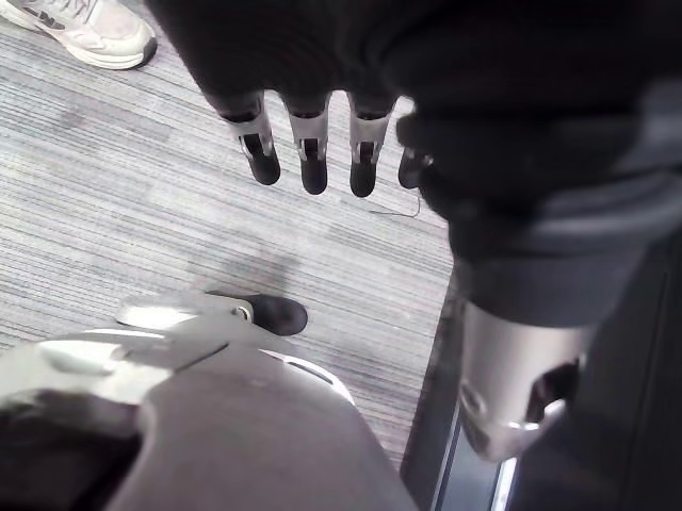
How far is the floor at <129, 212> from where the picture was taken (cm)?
about 53.0 centimeters
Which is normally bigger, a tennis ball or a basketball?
A basketball is normally bigger than a tennis ball.
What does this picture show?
A robot hand with black and silver fingers is held above a streaky grey floor, with pale robot parts below it and part of a light-coloured shoe at the top left.
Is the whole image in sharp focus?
No, the dark parts closest to the camera look blurry.
